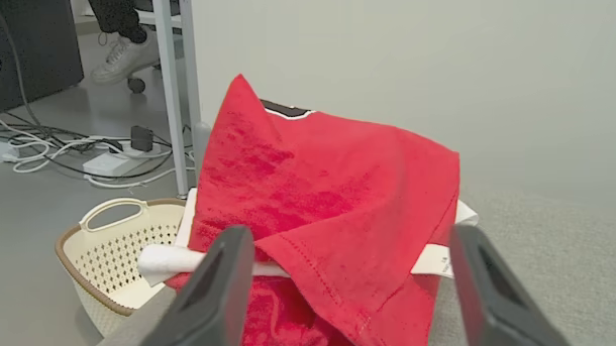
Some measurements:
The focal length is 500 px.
The distance between the lens and the spot at pixel (x=373, y=20) is 81.2 cm.
The z-distance from the camera to the spot at pixel (x=387, y=309) is 24.4 cm.
The spot at pixel (x=352, y=334) is at a depth of 22.1 cm.
The spot at pixel (x=580, y=81) has a depth from the camera of 69.9 cm.
The 3D distance between the spot at pixel (x=580, y=81) and the spot at pixel (x=526, y=156) comes to 14.1 cm.
The camera sees the spot at pixel (x=526, y=156) at a depth of 77.3 cm.
The 3D distance between the spot at pixel (x=352, y=334) and the spot at pixel (x=566, y=92) comes to 64.3 cm.
The spot at pixel (x=477, y=166) appears at a camera distance of 81.5 cm.
